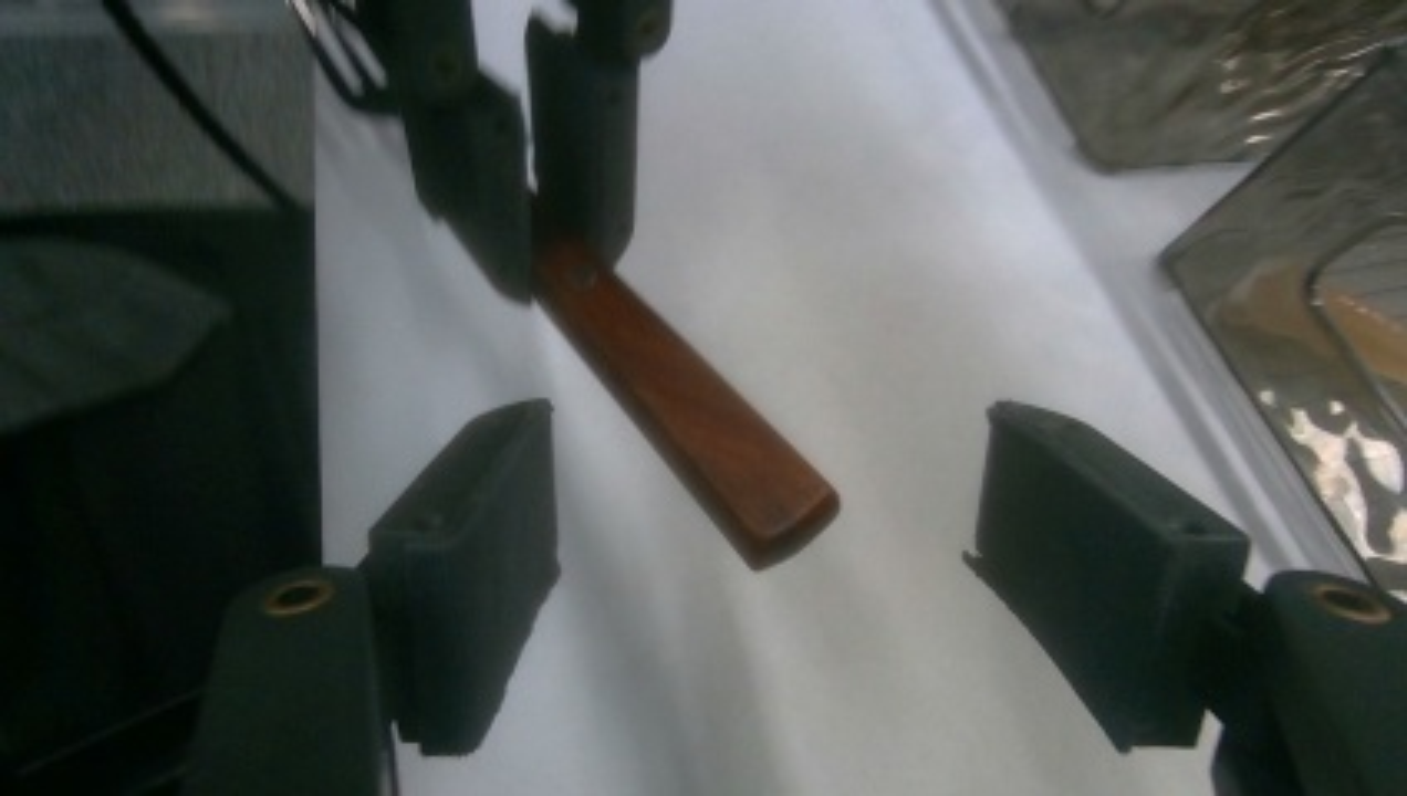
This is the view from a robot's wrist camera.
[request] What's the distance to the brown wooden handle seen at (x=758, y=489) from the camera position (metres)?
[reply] 0.104
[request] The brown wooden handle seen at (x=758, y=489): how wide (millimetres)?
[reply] 14
